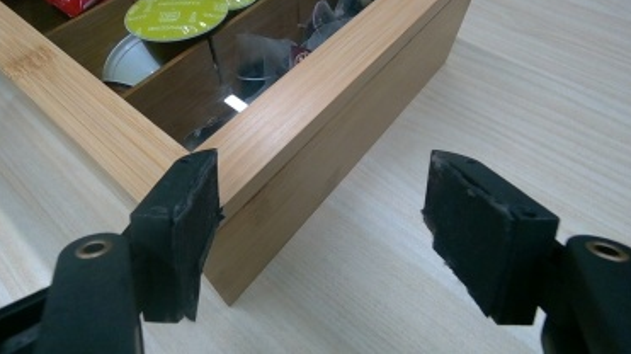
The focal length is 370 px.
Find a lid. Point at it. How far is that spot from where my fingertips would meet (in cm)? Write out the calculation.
Where the fingertips would meet: pixel (319, 171), depth ≈ 11.2 cm
Lid: pixel (179, 12), depth ≈ 18.8 cm
Forward = object depth − fingertip depth = 18.8 − 11.2 = 7.6 cm
Right of the fingertips ≈ -6.5 cm
Down from the fingertips ≈ -7.6 cm
Distance = √(forward² + right² + down²) = √(7.6² + (-6.5)² + (-7.6)²) = 12.6 cm
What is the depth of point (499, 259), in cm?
6.9
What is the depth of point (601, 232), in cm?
19.9
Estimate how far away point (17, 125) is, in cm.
25.4
